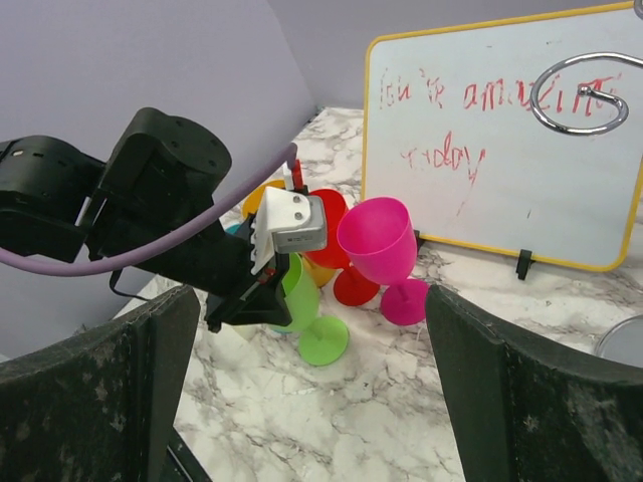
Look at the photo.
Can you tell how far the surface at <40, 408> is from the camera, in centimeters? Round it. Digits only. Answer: 7
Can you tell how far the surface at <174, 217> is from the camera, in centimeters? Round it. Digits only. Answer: 28
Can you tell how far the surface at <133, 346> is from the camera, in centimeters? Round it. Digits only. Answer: 10
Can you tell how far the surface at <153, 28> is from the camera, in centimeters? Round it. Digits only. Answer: 71
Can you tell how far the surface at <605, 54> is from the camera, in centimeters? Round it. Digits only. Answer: 40
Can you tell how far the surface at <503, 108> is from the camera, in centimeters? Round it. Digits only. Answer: 47
